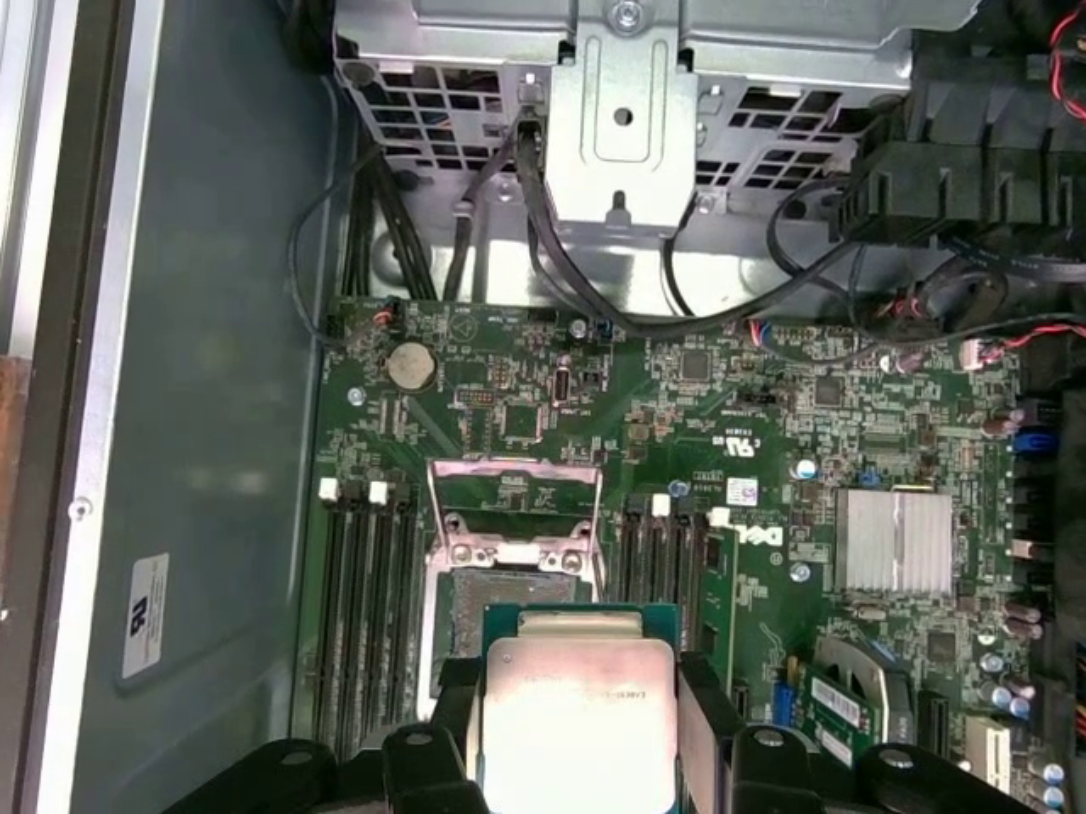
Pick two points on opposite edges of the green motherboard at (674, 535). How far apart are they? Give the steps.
True span: about 29.8 cm
Opposite edges: (308, 523), (1007, 547)
Span in pixels = sqrt((1007 - 308)^2 + (547 - 523)^2) = 699 px
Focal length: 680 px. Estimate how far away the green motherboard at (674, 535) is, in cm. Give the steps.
Distance from the camera = focal length * true span / span in pixels = 680 * 29.8 / 699 = 29.0 cm
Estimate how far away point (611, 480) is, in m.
0.288
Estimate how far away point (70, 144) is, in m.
0.146
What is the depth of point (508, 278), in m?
0.311
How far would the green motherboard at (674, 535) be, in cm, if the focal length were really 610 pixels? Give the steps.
Distance from the camera = focal length * true span / span in pixels = 610 * 29.8 / 699 = 26.0 cm
